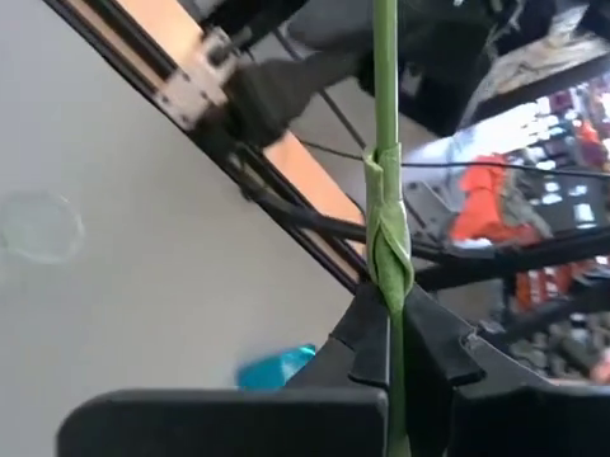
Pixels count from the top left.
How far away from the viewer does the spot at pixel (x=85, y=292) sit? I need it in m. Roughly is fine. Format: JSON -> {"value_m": 0.41}
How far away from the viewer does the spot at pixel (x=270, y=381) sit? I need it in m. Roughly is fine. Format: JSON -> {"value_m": 0.45}
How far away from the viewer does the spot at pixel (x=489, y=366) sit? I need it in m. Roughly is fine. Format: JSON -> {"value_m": 0.06}
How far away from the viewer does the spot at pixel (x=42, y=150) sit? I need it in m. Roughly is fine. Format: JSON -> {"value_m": 0.41}
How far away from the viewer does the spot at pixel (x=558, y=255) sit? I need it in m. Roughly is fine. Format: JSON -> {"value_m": 0.51}
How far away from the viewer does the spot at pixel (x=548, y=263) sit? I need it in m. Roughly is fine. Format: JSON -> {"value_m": 0.53}
